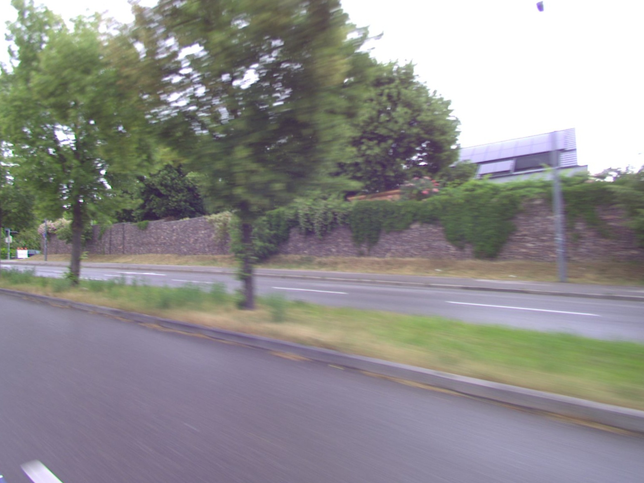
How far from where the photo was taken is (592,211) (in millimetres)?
16892

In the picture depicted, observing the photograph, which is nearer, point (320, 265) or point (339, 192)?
point (339, 192)

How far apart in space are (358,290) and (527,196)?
31.2 feet

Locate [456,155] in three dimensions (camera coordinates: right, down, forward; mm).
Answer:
(7936, -4962, 25110)

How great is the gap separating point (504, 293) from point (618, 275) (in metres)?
5.74

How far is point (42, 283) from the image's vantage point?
15.1 m

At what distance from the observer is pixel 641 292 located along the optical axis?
1188 centimetres

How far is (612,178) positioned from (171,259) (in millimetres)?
27742

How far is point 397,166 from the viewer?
22.8 m

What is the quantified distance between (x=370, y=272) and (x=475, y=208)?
5.61 m

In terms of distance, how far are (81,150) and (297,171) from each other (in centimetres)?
904

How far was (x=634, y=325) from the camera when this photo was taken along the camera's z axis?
7.77 metres

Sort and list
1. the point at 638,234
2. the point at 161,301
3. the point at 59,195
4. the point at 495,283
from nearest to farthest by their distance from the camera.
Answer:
1. the point at 161,301
2. the point at 59,195
3. the point at 495,283
4. the point at 638,234

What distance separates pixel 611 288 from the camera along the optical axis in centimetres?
1285

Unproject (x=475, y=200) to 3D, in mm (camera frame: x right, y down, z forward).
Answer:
(6969, -1830, 19465)

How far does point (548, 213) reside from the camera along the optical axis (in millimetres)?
17880

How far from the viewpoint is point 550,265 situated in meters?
17.4

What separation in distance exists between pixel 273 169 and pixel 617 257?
15.3 metres

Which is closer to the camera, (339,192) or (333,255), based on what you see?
(339,192)

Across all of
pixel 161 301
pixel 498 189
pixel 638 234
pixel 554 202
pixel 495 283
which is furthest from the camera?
pixel 498 189

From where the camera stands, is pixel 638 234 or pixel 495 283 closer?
pixel 495 283

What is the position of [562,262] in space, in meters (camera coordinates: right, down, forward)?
(9.61, 0.83, 17.46)

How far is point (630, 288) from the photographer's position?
1310cm
